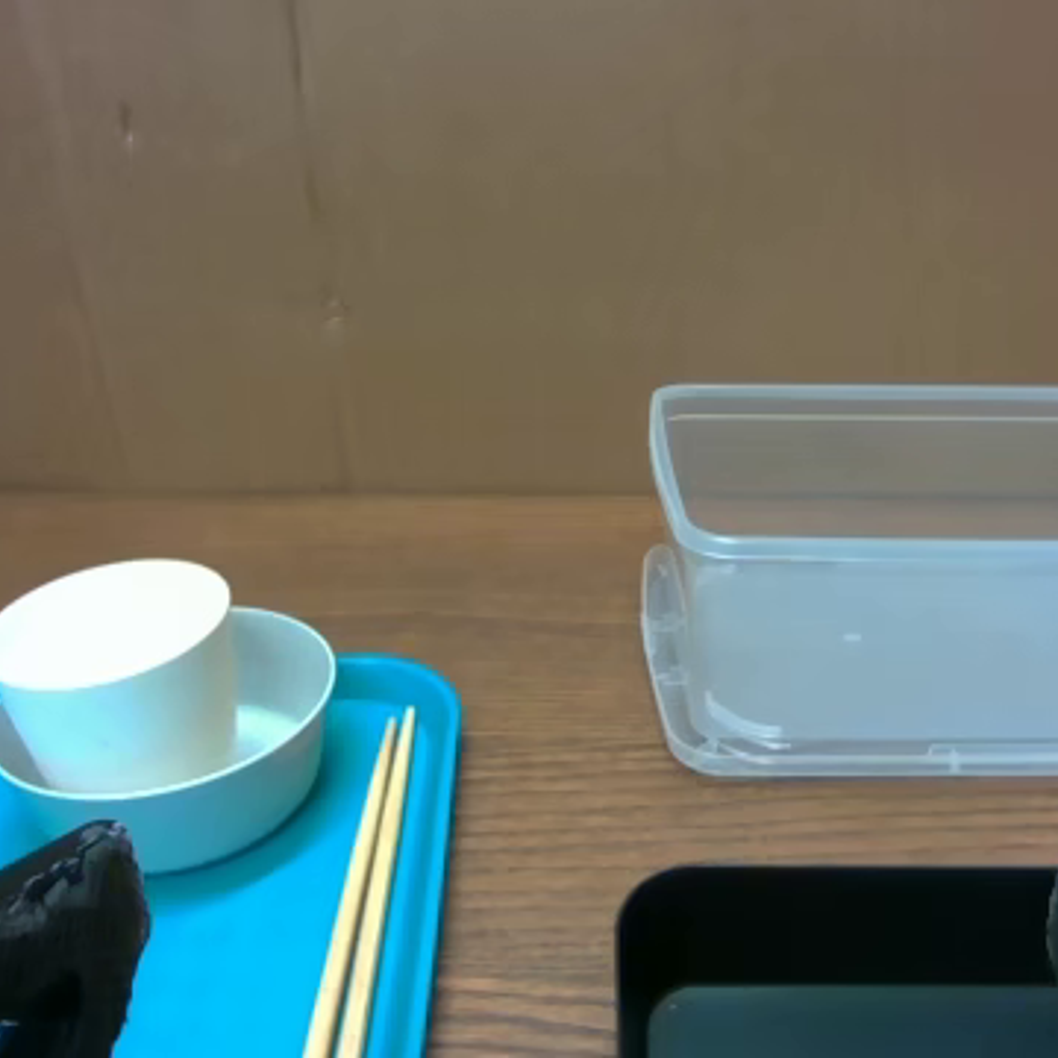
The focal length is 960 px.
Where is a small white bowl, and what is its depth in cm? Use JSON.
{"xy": [195, 821], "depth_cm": 32.0}
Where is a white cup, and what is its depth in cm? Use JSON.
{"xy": [104, 650], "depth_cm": 31.3}
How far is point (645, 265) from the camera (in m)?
0.578
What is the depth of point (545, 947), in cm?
30.9
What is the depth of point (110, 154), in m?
0.545
